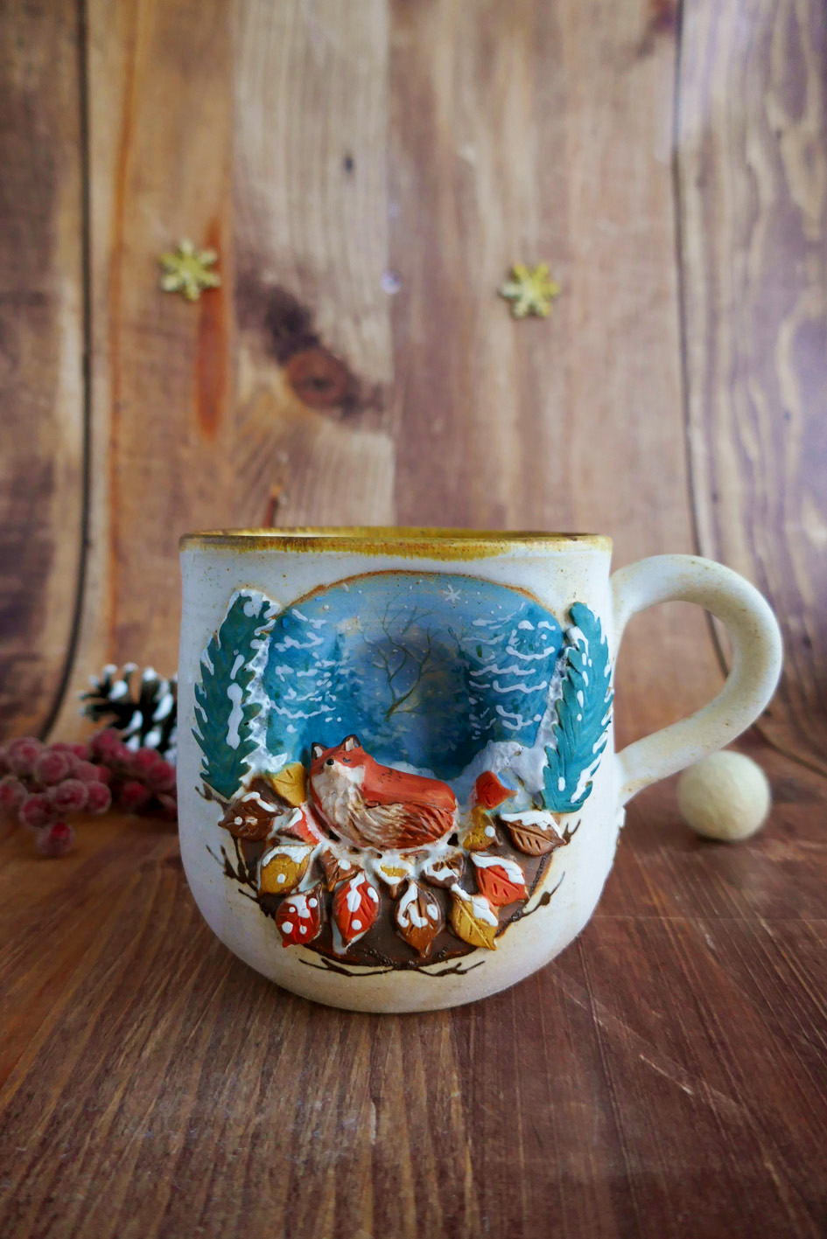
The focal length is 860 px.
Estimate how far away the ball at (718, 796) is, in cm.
24.5
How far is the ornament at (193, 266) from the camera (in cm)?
41.8
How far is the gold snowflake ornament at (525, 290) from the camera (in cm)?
44.6
